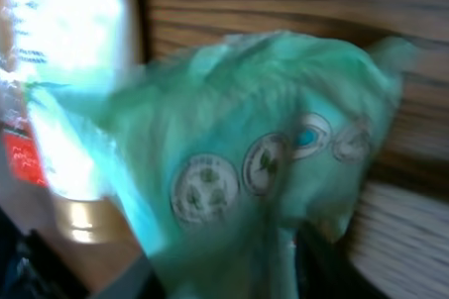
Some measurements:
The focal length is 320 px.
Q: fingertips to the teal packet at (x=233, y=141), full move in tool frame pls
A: 0.001 m to the left, 0.036 m up and 0.007 m back
